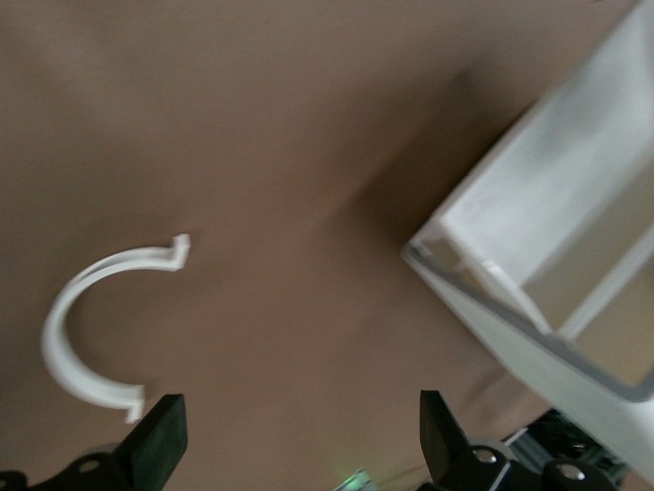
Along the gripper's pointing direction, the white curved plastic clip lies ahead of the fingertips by 20 cm.
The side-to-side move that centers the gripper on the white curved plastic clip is 23 cm left.
